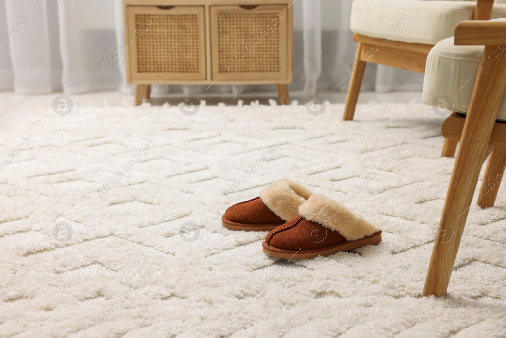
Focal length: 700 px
Q1. Tell me the distance between the camera and the tan rubber sole located at [320, 253]. Round it. Answer in a sentence.
A1. I'd estimate 5 feet.

Q2. Work out how far the white fur trim on slipper located at [336, 218] is from the camera's viewpoint. Round it. Tell me briefly.
A2. Maybe 5 feet.

Q3. Estimate the distance between the camera and the pair of slippers. Round it. Tell me briefly.
A3. Roughly 5 feet from the viewpoint.

Q4. Estimate how far from the lens the surface at [392, 23] is. Round it. Tell me briefly.
A4. 7 feet from the camera.

Q5. Which is further into the scene, the surface at [4, 199] or the surface at [471, 273]? Answer in a sentence.
A5. My answer is the surface at [4, 199].

Q6. What's the range from the camera to the surface at [395, 213]? Round it. Answer in a sentence.
A6. It's about 6 feet away.

